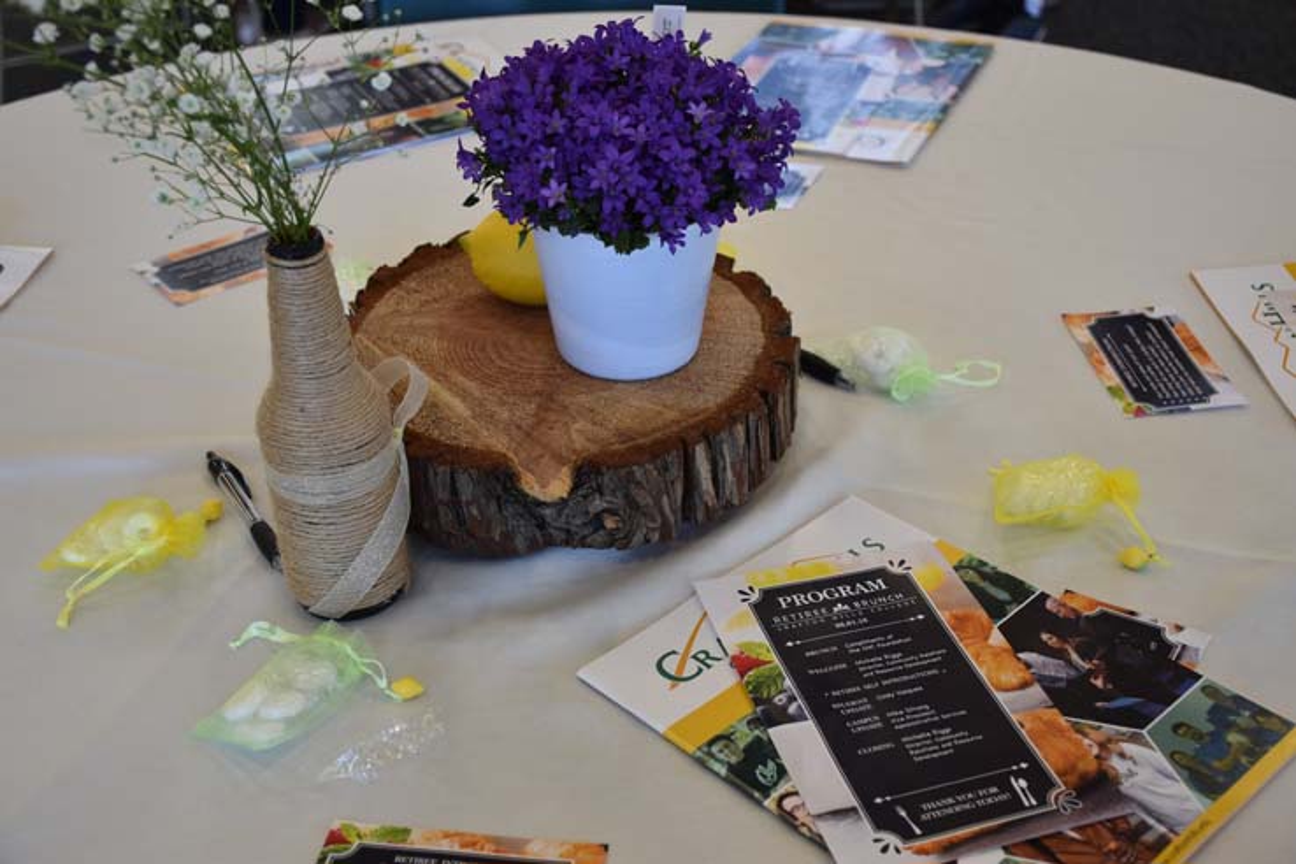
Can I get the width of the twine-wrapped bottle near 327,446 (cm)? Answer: ~6.9 cm
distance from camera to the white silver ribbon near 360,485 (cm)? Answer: ~95.5 cm
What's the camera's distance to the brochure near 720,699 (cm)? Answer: ~94.8 cm
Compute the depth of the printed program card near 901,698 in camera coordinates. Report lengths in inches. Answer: ~37.1 in
